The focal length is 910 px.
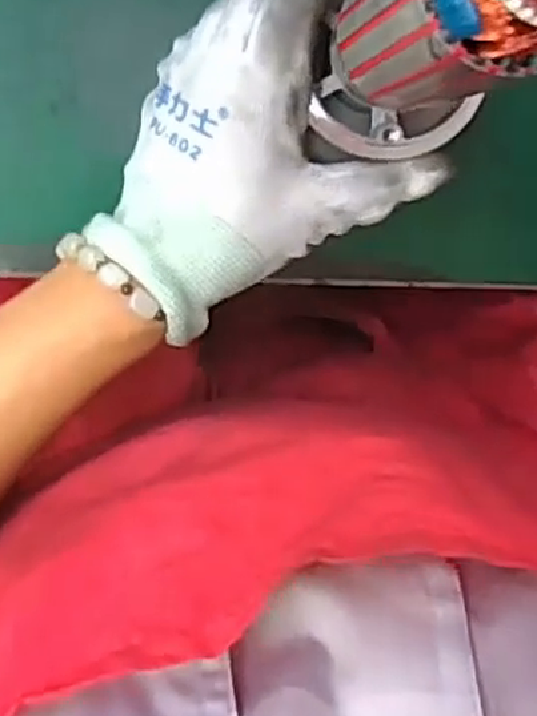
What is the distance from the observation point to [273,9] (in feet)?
1.017

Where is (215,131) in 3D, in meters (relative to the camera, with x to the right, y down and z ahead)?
(-0.019, -0.082, 0.318)

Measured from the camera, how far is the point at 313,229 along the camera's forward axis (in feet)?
1.121

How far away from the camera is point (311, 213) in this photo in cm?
33.9

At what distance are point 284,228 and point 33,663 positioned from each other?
177 millimetres

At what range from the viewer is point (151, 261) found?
33.0cm

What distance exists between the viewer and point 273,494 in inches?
10.18

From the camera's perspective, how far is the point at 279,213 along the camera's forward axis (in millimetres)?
333

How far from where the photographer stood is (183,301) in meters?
0.335

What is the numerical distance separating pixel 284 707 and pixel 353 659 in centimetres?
2.5

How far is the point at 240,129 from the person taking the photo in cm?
31.9

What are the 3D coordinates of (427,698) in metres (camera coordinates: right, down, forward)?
(0.039, 0.084, 0.245)

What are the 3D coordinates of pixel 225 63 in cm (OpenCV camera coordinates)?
(-1.6, -10.8, 31.8)

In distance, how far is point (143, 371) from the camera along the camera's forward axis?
0.449 m
